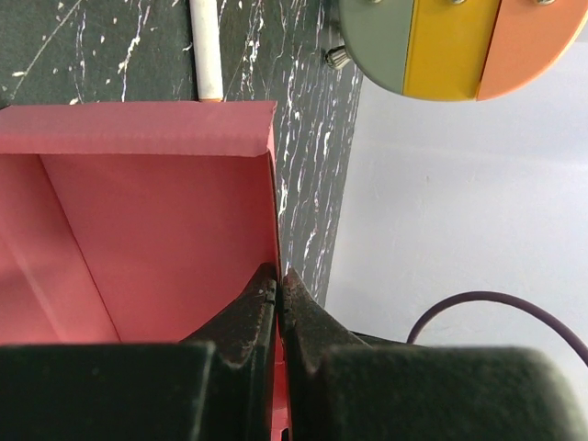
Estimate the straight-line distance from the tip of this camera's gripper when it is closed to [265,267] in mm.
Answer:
15

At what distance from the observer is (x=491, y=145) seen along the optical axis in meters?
0.765

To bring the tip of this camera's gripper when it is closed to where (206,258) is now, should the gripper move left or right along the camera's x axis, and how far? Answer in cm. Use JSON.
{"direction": "left", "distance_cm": 2.6}

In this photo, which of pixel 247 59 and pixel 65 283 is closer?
pixel 65 283

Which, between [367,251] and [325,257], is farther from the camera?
[367,251]

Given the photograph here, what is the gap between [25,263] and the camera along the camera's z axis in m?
0.125

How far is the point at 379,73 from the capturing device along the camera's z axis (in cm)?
45.8

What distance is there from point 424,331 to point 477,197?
274 mm

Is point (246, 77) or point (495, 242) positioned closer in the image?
point (246, 77)

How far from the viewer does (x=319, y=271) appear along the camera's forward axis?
2.184 feet

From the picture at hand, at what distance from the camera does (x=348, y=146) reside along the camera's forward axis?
0.772m

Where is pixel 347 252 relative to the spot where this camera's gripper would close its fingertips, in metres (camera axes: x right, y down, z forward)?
(0.115, 0.045, 0.661)

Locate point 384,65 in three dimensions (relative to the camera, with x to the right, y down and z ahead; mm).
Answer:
(102, -174, 451)

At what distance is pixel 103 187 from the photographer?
0.420 ft

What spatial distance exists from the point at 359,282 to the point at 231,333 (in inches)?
29.10

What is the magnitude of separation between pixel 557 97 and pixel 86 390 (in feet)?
2.978

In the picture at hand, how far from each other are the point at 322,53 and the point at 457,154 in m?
0.431

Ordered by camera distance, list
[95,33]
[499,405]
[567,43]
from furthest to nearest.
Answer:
[567,43] > [95,33] > [499,405]

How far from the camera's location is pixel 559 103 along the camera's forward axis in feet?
2.437

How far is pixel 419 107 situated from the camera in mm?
804

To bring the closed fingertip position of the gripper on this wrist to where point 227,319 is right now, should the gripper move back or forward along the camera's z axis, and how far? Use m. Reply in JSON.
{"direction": "back", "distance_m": 0.059}

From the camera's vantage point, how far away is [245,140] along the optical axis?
0.307 feet

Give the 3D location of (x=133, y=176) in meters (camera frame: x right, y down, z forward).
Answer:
(-0.050, -0.014, 0.124)

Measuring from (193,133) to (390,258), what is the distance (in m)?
0.733

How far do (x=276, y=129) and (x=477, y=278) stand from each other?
570mm

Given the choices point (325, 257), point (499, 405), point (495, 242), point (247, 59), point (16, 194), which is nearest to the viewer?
point (499, 405)

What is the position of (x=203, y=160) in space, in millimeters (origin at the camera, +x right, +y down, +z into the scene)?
(-26, -18, 116)
